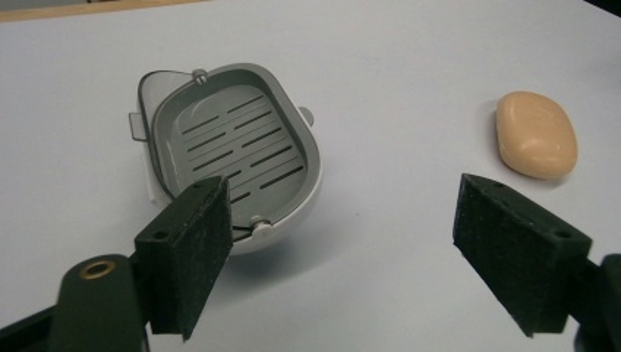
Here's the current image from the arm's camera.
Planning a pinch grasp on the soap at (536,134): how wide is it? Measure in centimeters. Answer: Just about 5.8 cm.
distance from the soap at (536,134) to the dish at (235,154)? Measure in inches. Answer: Just about 8.6 in.
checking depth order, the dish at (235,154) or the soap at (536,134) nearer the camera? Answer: It's the dish.
